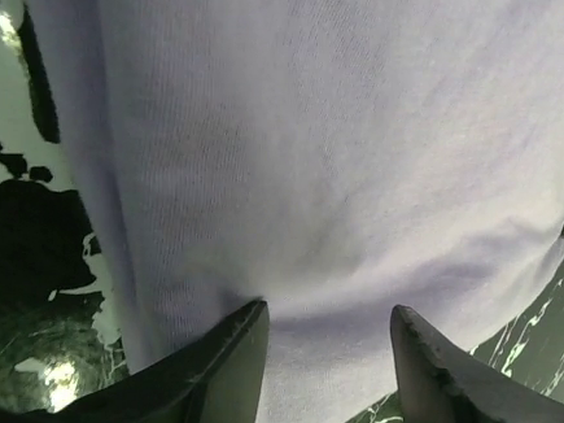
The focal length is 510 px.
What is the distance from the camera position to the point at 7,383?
0.405 ft

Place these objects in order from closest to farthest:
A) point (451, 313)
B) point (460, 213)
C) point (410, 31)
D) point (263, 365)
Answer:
point (410, 31) < point (263, 365) < point (460, 213) < point (451, 313)

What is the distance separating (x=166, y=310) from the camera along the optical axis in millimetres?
124

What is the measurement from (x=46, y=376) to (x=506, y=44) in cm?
15.3

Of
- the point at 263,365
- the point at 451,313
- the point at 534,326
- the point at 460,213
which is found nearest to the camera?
the point at 263,365

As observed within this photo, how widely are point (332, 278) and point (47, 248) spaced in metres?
0.080

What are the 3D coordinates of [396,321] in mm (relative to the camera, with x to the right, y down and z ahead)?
(32, 31, 139)

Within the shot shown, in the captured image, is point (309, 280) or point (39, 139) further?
point (309, 280)

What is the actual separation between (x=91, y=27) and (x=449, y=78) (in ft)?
0.297

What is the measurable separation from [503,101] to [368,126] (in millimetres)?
55

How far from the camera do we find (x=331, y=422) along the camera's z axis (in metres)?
0.183

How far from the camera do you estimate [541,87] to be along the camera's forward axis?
0.163m

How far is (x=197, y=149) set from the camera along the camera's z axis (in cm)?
11.0

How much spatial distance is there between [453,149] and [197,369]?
10.5cm

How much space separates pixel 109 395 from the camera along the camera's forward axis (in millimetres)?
80

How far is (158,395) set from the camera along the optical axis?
0.259 feet

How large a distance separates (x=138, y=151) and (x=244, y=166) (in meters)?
0.024

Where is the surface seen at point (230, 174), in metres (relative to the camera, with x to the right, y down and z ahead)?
(-0.011, -0.008, 0.117)

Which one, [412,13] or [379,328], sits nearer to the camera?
[412,13]

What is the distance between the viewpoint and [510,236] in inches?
8.32

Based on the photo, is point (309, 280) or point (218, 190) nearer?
point (218, 190)

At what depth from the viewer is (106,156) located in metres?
0.108

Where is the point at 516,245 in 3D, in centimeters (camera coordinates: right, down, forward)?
(10.5, 1.5, 21.7)
